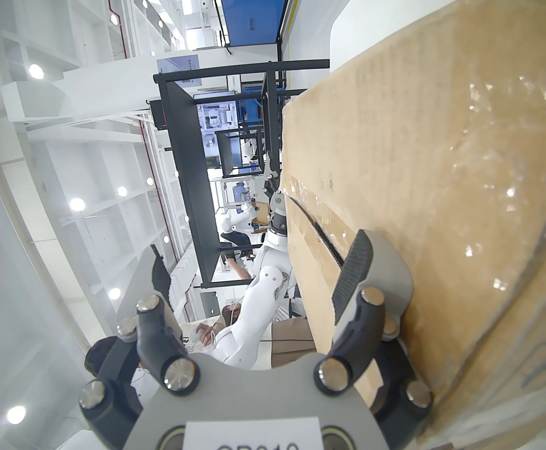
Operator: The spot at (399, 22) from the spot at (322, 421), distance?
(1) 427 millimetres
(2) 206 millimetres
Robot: (1)
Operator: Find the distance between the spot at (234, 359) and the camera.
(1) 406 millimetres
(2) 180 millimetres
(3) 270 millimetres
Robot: (1)
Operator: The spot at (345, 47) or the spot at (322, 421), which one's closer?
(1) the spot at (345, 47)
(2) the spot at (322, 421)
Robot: (2)
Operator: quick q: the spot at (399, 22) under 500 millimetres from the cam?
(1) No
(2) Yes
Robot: (2)
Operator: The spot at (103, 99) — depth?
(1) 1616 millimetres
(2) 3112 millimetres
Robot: (2)
